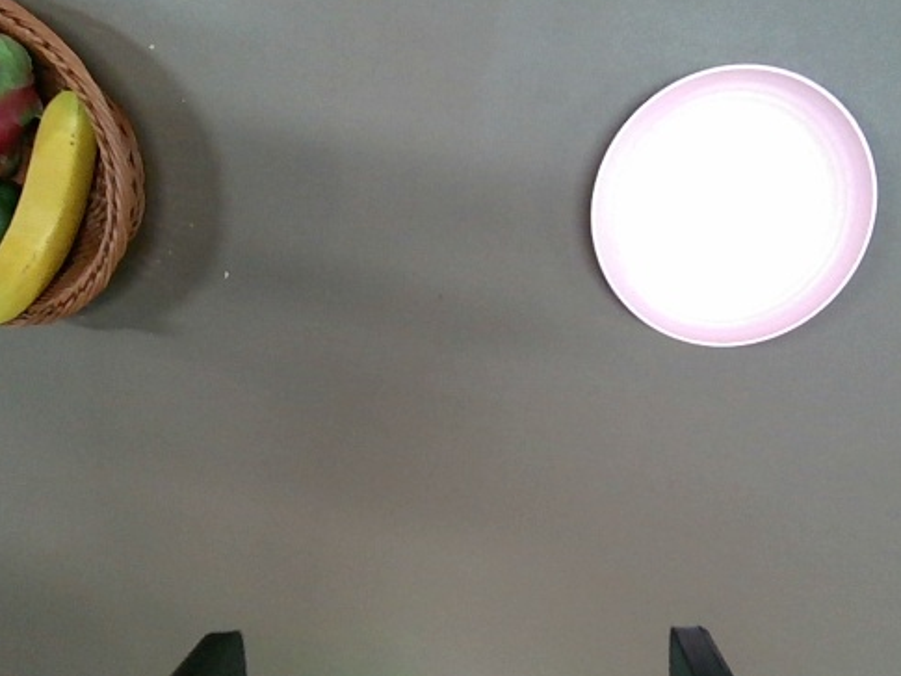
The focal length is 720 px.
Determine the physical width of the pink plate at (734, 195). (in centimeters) The real-world width of the pink plate at (734, 195) is close to 19 cm.
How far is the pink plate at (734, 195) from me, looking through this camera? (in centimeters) The distance between the lens and the pink plate at (734, 195) is 51 cm.
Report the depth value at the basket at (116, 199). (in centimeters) The depth of the basket at (116, 199) is 51 cm.
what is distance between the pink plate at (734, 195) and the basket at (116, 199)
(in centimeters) The real-world distance between the pink plate at (734, 195) and the basket at (116, 199) is approximately 44 cm.
